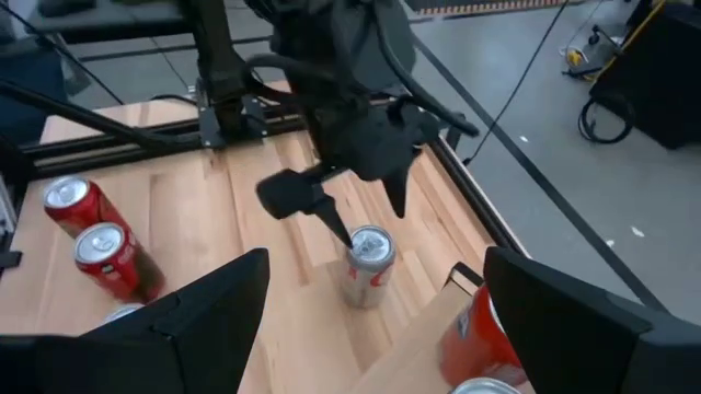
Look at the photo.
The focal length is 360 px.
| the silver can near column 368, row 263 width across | 5.7 cm |
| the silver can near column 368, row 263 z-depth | 40.8 cm |
